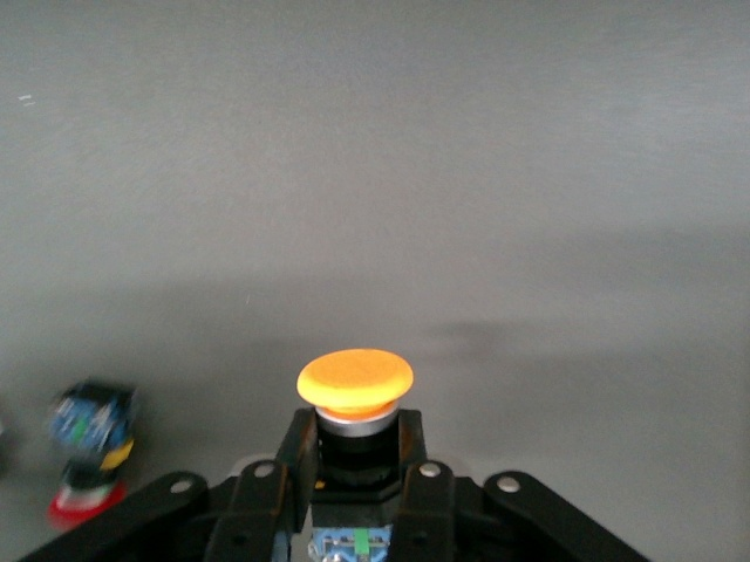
Side to side, the width of the yellow button @ <353, 383> is about 38 mm.
The camera depth at the yellow button @ <353, 383> is 151 mm.
